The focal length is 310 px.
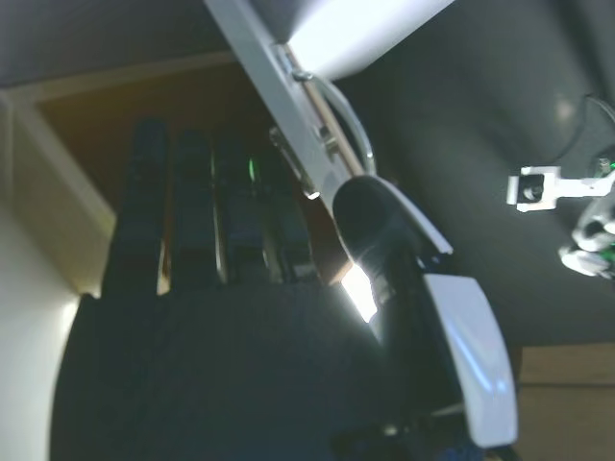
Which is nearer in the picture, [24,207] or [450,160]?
[24,207]

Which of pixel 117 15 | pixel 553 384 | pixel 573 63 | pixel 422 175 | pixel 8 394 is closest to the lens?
pixel 117 15

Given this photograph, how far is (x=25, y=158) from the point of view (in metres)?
0.208

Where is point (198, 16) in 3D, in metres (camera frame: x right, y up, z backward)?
(-0.086, 0.179, -0.228)

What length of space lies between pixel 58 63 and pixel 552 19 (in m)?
0.880

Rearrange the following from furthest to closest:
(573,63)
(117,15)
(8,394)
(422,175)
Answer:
1. (422,175)
2. (573,63)
3. (8,394)
4. (117,15)

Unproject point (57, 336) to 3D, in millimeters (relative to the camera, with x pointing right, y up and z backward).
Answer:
(-266, -93, -310)

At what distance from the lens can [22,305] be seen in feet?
0.969

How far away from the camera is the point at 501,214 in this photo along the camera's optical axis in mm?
843

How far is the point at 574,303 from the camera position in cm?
86.4

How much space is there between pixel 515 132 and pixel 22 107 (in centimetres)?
91.2

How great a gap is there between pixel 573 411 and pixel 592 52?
6.881 feet

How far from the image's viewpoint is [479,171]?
81.5cm

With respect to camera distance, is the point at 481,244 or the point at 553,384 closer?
the point at 481,244

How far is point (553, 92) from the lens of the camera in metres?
0.669

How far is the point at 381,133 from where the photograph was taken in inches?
34.64

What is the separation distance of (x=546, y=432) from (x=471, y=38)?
2231mm

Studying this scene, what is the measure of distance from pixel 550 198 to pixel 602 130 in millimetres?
510

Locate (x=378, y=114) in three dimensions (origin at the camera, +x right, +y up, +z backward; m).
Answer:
(0.194, 0.376, -0.857)

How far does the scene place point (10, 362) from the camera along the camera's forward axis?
0.906 ft

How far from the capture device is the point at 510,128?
0.738m

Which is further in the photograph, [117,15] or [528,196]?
[528,196]

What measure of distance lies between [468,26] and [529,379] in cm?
237.7
